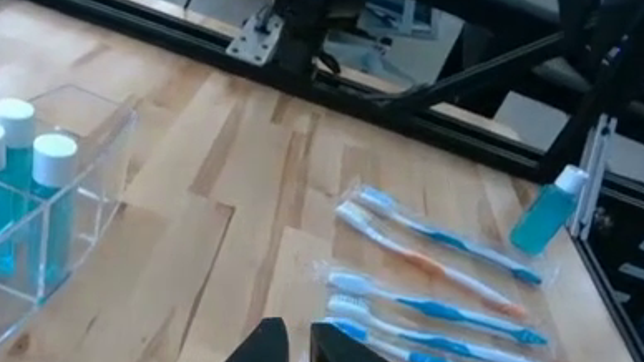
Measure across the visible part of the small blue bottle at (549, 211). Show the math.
True size ≈ 9.2 cm
Edges: (522, 249), (580, 170)
Size in pixels = √((580 − 522)² + (249 − 170)²) = 98 px
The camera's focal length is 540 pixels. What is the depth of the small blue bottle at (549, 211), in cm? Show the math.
Distance from the camera = focal length × true size ÷ size in pixels = 540 × 9.2 ÷ 98 = 50.7 cm
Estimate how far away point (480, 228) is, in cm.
56.1
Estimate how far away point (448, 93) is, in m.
0.653
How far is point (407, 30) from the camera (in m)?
3.182
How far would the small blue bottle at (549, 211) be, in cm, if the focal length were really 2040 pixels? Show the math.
Distance from the camera = focal length × true size ÷ size in pixels = 2040 × 9.2 ÷ 98 = 191.5 cm
